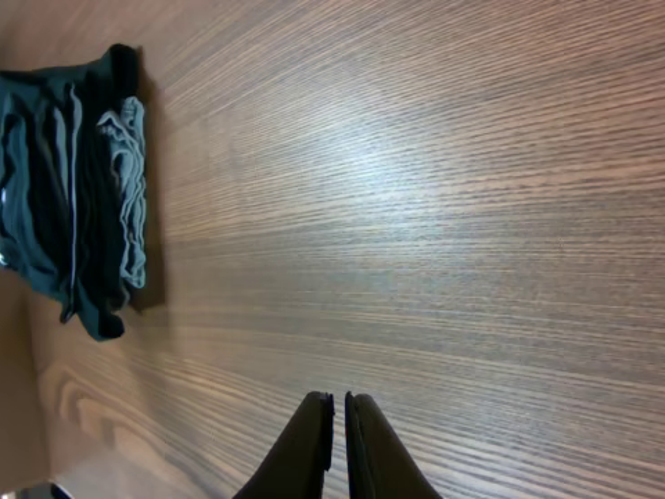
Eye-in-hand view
Q1. Please compare the spot at pixel x=546, y=331 and the spot at pixel x=99, y=108 and say which is nearer to the camera.
A1. the spot at pixel x=546, y=331

Q2. What distance separates the spot at pixel x=250, y=409 from the camera? No need to be exact.
A2. 15 in

Q3. distance camera the spot at pixel x=121, y=31
No need to be exact.
A3. 18 in

Q4. Is the separation between the spot at pixel x=531, y=448 and the camera under 20 in? Return a boolean.
A4. true

Q5. Compare the depth of the spot at pixel x=28, y=244 and the spot at pixel x=347, y=150. Which is farther?
A5. the spot at pixel x=28, y=244

Q6. So how far is the spot at pixel x=250, y=409 from the spot at pixel x=28, y=244? No need to be exact.
A6. 11 in

